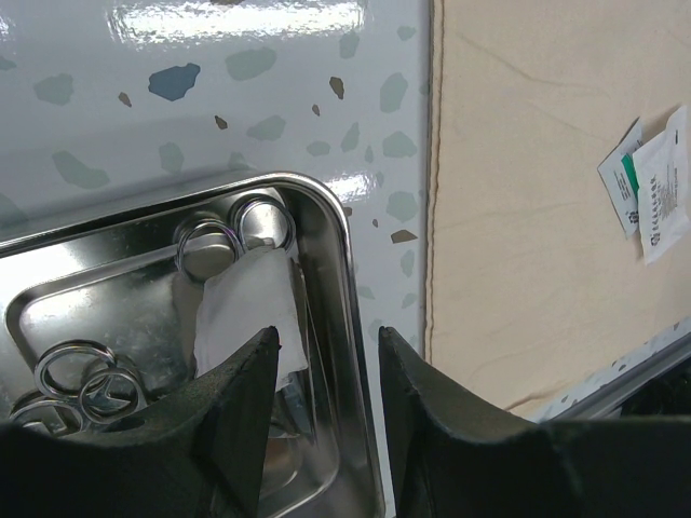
Camera-to-surface at (450, 396) range?
Answer: 86mm
Please verify whether the lens is less than 300mm from the surface at (114, 274). (Y/N)
Answer: Y
What's the camera's distance to the surface at (311, 160)?
Answer: 193mm
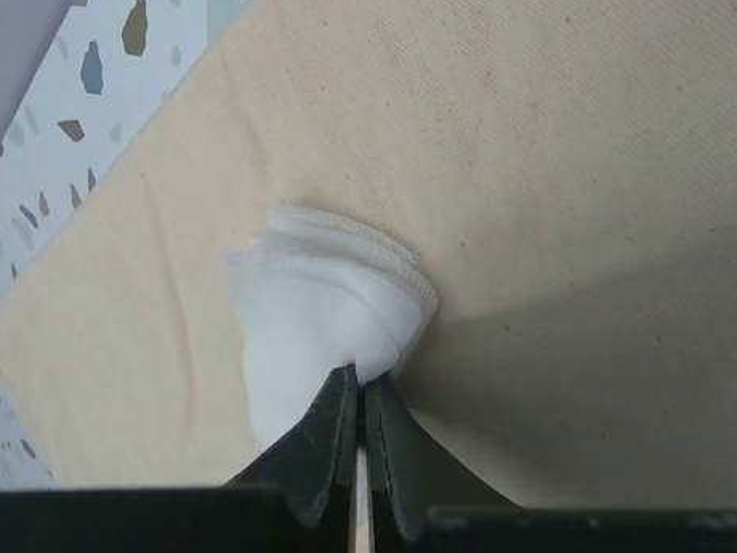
Camera-to-surface at (77, 13) range?
Answer: 203mm
Please verify whether the lens is less than 50mm from the surface at (303, 472). (Y/N)
Answer: N
What's the camera's distance to the surface at (473, 193)?
Answer: 121mm
